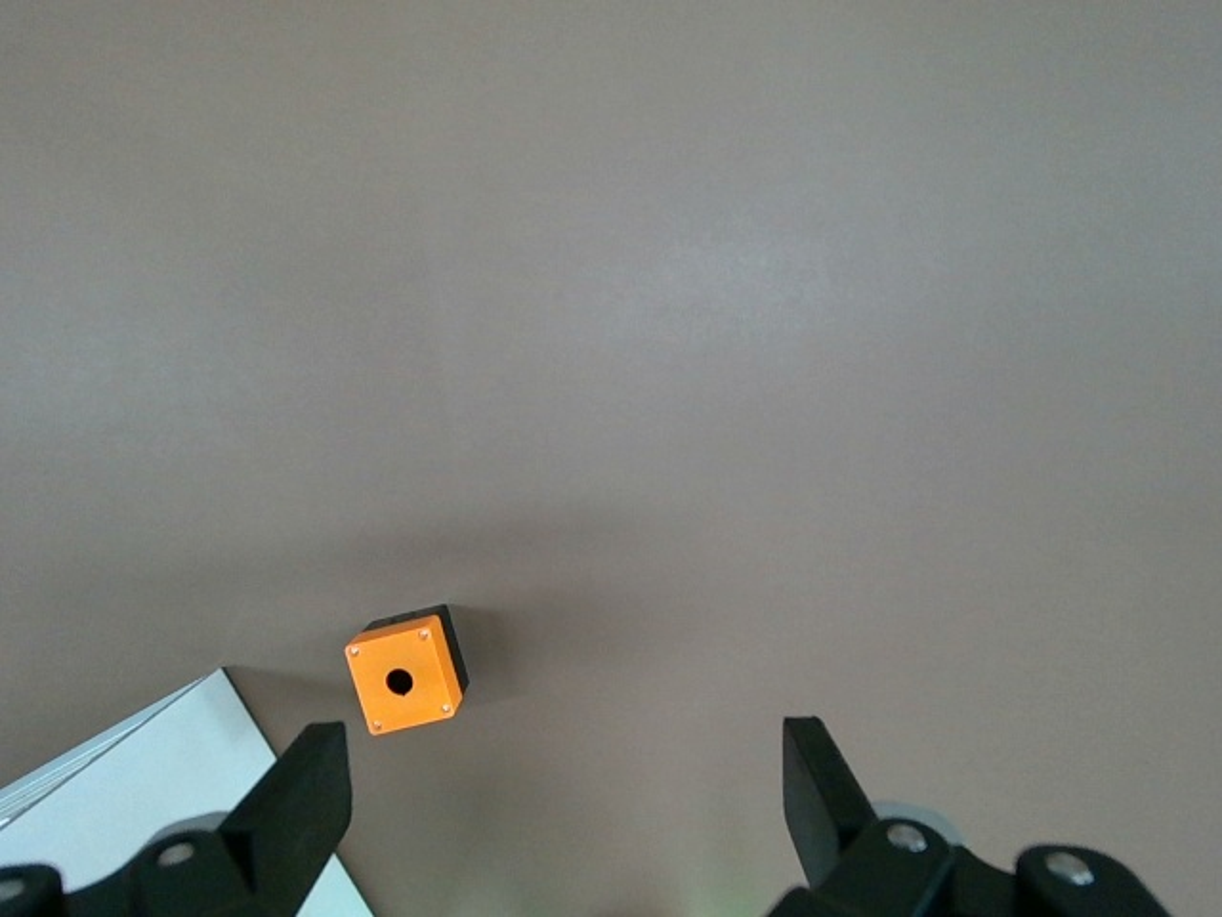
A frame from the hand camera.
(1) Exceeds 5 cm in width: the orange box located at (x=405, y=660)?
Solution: Yes.
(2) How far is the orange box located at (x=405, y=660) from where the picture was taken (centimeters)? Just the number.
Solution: 58.8
